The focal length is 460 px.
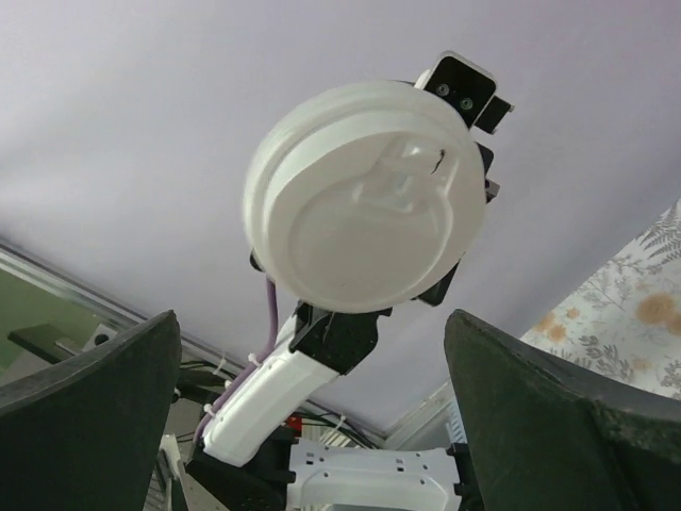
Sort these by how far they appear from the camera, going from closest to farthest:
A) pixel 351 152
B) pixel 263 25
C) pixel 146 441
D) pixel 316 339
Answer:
1. pixel 146 441
2. pixel 351 152
3. pixel 316 339
4. pixel 263 25

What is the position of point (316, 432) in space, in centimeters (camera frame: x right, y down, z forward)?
(-4.9, 35.6, 91.7)

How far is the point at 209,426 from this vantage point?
0.474 metres

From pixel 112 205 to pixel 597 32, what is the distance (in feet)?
2.371

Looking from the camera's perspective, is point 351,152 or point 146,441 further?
point 351,152

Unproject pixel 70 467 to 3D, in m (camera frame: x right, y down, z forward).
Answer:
(-0.048, 0.038, 0.078)

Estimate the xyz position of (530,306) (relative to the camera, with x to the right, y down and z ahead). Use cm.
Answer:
(32.6, 8.7, 80.9)

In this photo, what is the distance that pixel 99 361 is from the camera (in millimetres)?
94

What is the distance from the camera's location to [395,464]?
20.83 inches

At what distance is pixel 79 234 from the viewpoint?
0.720 metres

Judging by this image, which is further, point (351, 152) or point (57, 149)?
point (57, 149)

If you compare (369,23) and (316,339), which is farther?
(369,23)

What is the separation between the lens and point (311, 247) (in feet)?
0.508

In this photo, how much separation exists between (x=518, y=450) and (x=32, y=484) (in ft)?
0.293

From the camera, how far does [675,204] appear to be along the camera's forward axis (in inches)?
26.56

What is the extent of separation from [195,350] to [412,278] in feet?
2.400

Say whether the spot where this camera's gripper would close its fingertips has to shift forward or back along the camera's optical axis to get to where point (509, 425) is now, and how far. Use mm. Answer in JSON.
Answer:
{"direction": "back", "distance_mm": 48}

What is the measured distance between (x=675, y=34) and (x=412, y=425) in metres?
0.733

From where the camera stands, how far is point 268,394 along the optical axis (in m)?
0.431

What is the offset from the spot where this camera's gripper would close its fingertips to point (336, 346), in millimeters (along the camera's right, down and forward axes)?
(5, 57, 240)

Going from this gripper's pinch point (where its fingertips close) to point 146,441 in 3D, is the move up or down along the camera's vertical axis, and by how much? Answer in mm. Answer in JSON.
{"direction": "down", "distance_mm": 27}

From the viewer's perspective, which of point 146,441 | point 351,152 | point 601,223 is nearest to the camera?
point 146,441

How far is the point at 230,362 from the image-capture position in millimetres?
835

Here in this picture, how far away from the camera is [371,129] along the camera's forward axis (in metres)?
0.139

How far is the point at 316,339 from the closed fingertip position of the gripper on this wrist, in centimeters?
24.7

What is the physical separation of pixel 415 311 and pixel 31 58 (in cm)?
68.7
